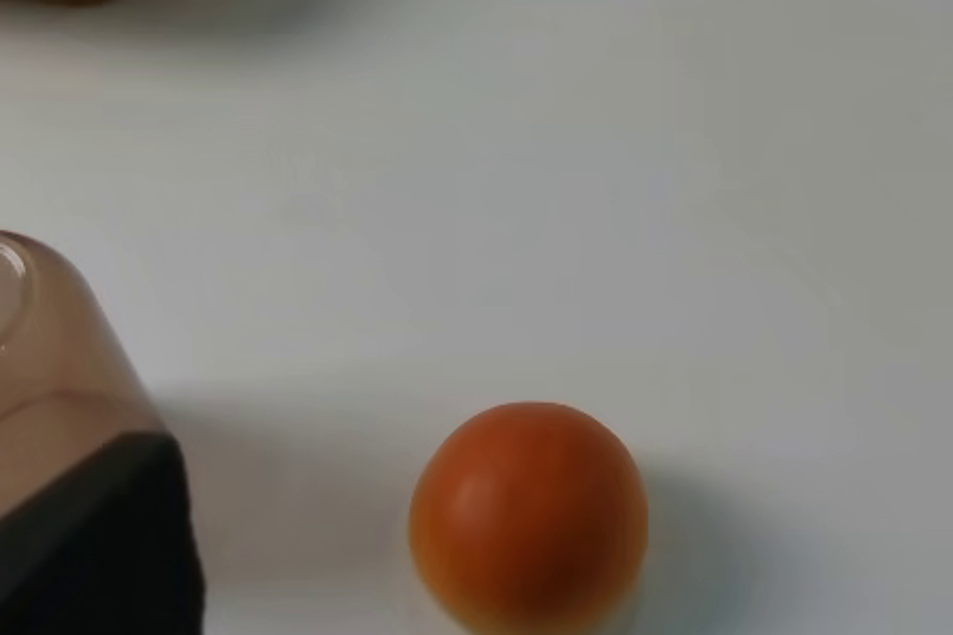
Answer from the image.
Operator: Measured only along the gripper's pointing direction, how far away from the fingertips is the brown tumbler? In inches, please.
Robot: The forward offset of the brown tumbler from the gripper's fingertips along the gripper's pointing direction is 7in.
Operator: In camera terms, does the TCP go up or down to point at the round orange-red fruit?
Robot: As shown by the wrist cam, the gripper reaches the round orange-red fruit in aim by moving down.
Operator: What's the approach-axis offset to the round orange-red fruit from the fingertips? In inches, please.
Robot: The forward offset of the round orange-red fruit from the gripper's fingertips along the gripper's pointing direction is 7in.
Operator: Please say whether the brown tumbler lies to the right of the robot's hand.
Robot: nope
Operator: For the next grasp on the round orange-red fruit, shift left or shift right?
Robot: Compared with the jaws, the round orange-red fruit is off to the left.
